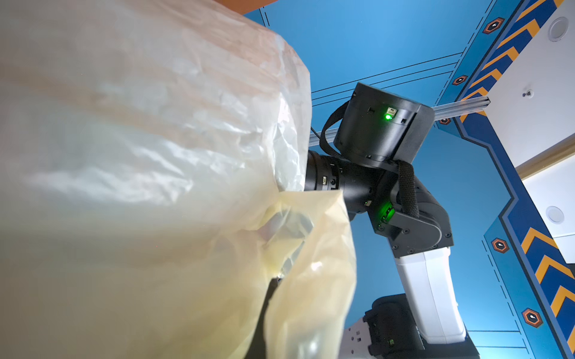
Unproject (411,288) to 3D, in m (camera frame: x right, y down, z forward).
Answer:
(0.158, 0.126, 0.243)

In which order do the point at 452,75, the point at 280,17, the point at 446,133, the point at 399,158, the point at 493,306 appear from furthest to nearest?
the point at 446,133, the point at 452,75, the point at 493,306, the point at 280,17, the point at 399,158

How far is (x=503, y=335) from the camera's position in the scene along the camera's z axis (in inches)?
24.11

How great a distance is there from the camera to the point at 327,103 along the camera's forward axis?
84.6 cm

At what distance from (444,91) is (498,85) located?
182 mm

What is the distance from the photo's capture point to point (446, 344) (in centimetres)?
27.3

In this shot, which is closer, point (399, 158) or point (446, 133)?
point (399, 158)

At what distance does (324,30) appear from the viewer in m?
0.591

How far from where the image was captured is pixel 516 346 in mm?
596

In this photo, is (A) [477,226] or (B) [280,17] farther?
(A) [477,226]

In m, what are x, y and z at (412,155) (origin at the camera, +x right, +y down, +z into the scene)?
(0.120, -0.018, 0.183)

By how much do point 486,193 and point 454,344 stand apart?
72.0 cm

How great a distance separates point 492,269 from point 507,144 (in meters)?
0.449

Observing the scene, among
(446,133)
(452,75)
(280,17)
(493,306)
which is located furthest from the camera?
(446,133)

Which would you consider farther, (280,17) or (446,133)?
(446,133)

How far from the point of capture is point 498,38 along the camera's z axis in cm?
62.0

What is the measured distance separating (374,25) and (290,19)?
0.799ft

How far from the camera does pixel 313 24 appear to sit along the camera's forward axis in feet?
1.883

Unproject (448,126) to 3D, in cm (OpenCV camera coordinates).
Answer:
(71.8, -20.0, 86.1)

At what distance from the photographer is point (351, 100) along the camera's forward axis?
183mm

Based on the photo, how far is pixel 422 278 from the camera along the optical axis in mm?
234

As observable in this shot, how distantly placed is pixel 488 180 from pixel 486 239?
20.8cm

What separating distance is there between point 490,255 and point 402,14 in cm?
77.6
